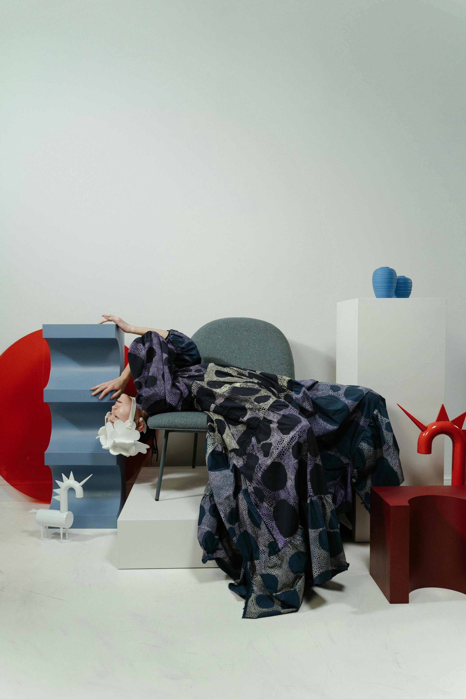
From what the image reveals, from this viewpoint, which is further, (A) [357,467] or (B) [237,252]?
(B) [237,252]

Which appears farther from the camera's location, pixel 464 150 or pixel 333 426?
pixel 464 150

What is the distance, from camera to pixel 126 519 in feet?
5.77

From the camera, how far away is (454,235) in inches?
106

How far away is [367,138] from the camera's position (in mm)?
2637

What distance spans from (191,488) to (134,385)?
53cm

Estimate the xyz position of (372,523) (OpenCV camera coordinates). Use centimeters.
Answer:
(49, 61, 166)

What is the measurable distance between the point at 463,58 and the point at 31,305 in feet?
9.08

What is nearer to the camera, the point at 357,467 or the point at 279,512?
the point at 279,512

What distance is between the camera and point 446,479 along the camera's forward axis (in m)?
2.66

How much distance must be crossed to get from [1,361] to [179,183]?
4.35 feet

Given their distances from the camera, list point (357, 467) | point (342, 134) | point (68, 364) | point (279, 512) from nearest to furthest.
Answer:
1. point (279, 512)
2. point (357, 467)
3. point (68, 364)
4. point (342, 134)

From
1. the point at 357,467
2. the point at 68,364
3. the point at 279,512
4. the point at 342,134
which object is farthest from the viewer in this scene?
the point at 342,134

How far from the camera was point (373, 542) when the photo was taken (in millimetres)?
1665

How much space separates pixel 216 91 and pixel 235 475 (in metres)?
2.04

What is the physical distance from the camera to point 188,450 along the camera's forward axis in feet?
8.70

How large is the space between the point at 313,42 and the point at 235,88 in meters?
0.50

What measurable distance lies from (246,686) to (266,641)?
19cm

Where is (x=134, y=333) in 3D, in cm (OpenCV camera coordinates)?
(-45, -7, 216)

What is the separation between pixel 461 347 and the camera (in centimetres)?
272

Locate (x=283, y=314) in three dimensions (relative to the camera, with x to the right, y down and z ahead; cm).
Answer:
(28, -19, 264)

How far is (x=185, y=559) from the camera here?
1.78m

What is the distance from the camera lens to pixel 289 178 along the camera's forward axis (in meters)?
2.61
